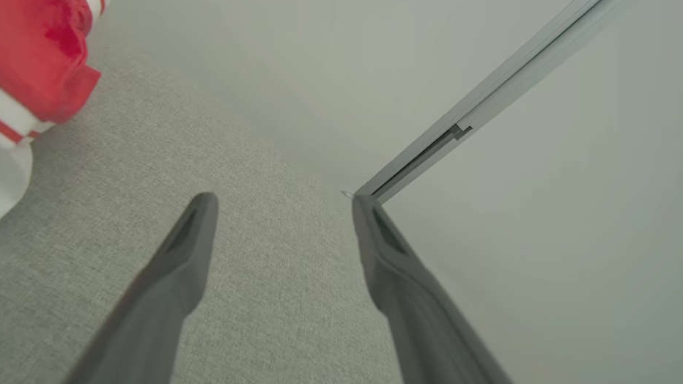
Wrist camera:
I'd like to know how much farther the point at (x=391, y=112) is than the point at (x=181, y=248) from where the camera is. 621 mm.
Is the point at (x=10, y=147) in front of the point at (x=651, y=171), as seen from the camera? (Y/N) Y.
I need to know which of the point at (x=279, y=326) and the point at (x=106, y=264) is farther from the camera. The point at (x=279, y=326).
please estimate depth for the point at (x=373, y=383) 266 mm.
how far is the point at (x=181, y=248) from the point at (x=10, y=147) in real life 94 mm.
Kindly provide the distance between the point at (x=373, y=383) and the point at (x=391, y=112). 527 mm.
